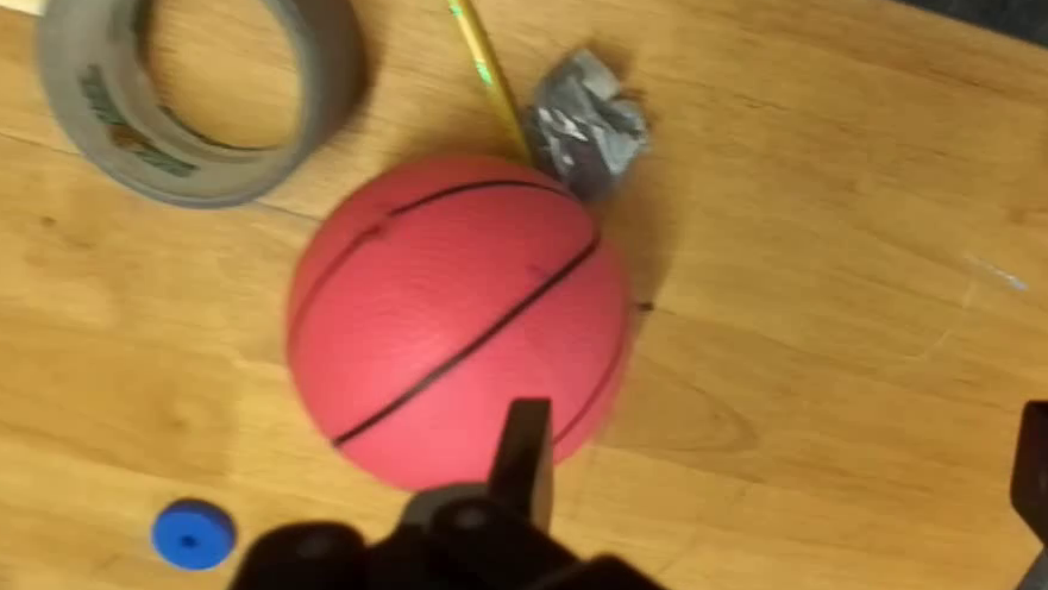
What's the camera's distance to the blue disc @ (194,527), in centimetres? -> 41.9 centimetres
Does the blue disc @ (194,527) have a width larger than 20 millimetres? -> Yes
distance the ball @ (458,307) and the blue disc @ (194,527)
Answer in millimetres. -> 248 millimetres
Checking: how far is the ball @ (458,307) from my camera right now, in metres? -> 0.259 metres
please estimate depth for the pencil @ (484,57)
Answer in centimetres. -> 32.2 centimetres
